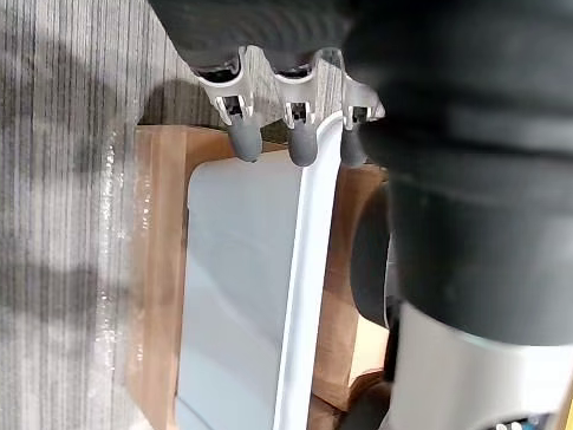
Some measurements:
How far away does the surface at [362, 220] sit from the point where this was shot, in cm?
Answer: 29.7 cm
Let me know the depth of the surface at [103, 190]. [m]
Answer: 0.630 m
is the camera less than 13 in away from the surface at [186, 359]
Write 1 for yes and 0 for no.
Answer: 0
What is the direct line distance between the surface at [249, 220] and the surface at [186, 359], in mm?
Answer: 266 mm
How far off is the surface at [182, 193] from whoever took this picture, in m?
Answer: 0.543 m
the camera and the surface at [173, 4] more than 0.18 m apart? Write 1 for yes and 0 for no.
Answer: 0
